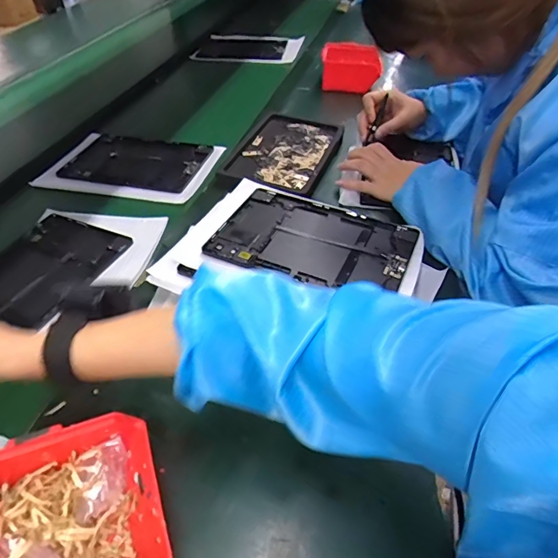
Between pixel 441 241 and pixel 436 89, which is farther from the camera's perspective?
pixel 436 89

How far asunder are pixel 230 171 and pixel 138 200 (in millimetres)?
152

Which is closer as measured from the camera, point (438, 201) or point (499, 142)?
point (499, 142)

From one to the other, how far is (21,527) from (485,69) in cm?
68.8

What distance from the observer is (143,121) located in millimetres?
1280

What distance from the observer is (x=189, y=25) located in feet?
5.330

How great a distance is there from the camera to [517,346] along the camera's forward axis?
20.2 centimetres

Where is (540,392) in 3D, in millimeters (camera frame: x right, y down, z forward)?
(112, 48, 187)

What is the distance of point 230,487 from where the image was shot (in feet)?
1.226

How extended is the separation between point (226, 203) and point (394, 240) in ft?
0.778

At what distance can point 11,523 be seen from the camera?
12.92 inches

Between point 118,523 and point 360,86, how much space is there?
3.077 ft

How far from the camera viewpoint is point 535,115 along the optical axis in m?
0.475

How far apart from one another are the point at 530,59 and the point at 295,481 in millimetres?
578

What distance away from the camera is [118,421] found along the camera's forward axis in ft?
1.175

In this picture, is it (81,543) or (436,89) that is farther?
(436,89)

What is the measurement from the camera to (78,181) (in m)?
0.733

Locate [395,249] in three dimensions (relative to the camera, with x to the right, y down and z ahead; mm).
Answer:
(145, -36, 541)

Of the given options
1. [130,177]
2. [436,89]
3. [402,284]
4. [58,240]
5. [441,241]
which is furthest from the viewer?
[436,89]

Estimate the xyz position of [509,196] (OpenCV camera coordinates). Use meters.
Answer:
(0.282, -0.101, 0.534)

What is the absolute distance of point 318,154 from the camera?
0.762m

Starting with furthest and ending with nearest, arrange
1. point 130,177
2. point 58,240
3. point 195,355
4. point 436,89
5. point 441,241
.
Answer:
point 436,89
point 130,177
point 58,240
point 441,241
point 195,355

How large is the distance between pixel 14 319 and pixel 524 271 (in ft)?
1.947
